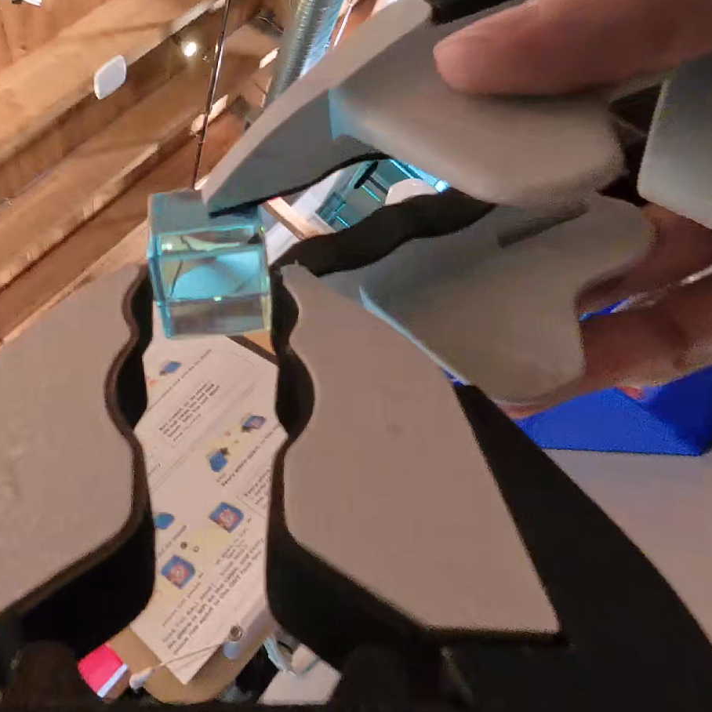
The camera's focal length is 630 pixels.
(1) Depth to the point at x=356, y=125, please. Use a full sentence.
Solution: Along the camera's viewing axis, the point at x=356, y=125 is 11.9cm out.
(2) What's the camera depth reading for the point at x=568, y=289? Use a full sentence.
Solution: Along the camera's viewing axis, the point at x=568, y=289 is 15.0cm out.
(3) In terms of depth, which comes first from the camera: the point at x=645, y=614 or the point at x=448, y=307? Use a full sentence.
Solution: Of the two, the point at x=645, y=614 and the point at x=448, y=307, the one nearest the camera is the point at x=645, y=614.
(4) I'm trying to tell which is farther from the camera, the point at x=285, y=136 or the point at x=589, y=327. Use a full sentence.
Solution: When the point at x=285, y=136 and the point at x=589, y=327 are compared by camera distance, the farther is the point at x=589, y=327.
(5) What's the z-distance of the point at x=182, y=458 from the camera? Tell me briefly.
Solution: The point at x=182, y=458 sits 61.0cm from the camera.
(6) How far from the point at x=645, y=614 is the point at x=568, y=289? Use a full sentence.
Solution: The estimated distance from the point at x=645, y=614 to the point at x=568, y=289 is 8.8cm.
